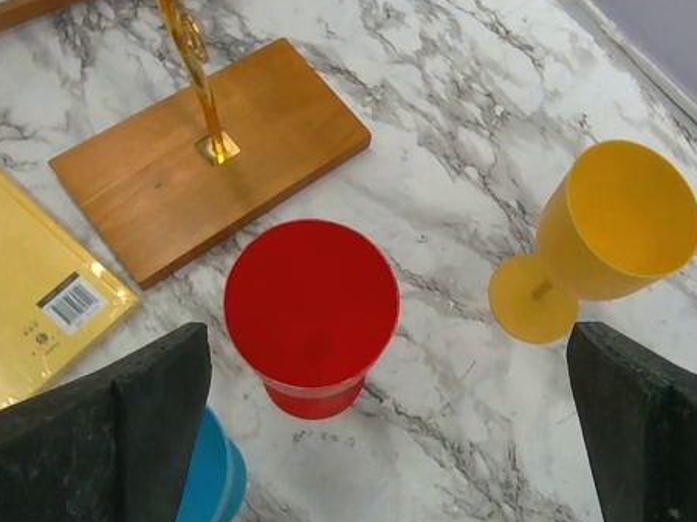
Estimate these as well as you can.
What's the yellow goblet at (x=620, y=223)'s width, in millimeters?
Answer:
The width across the yellow goblet at (x=620, y=223) works out to 72 millimeters.
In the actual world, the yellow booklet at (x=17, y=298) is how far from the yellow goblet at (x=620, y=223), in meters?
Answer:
The Euclidean distance from the yellow booklet at (x=17, y=298) to the yellow goblet at (x=620, y=223) measures 0.403 meters.
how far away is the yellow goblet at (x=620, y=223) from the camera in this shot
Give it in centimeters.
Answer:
The yellow goblet at (x=620, y=223) has a depth from the camera of 38.8 centimeters.
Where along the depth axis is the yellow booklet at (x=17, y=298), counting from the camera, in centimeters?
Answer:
The yellow booklet at (x=17, y=298) appears at a camera distance of 40.8 centimeters.
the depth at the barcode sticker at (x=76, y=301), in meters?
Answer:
From the viewpoint of this photo, the barcode sticker at (x=76, y=301) is 0.415 meters away.
